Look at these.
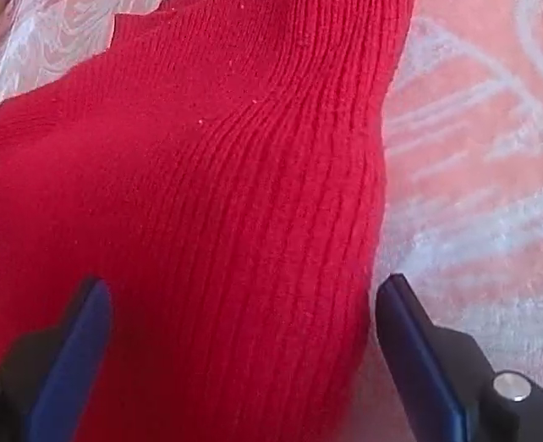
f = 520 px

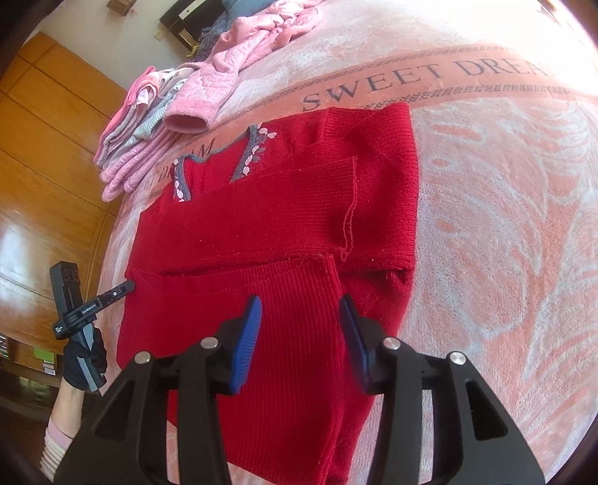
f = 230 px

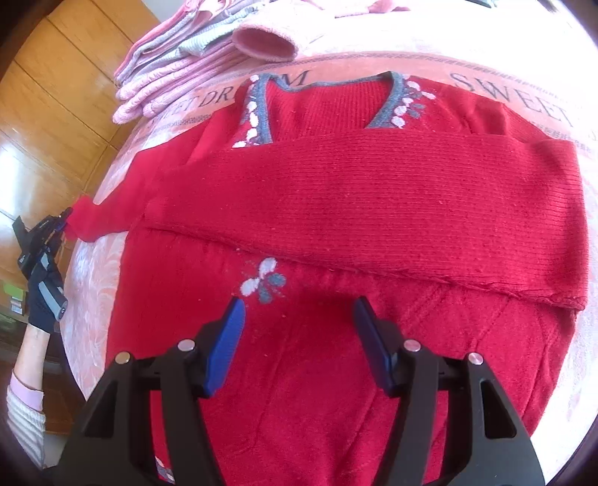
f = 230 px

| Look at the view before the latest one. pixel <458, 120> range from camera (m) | 0.14 |
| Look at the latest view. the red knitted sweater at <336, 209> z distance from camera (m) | 0.14 |
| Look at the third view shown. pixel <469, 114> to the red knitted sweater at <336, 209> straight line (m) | 0.15 |
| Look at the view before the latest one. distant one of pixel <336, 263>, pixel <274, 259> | pixel <274, 259> |
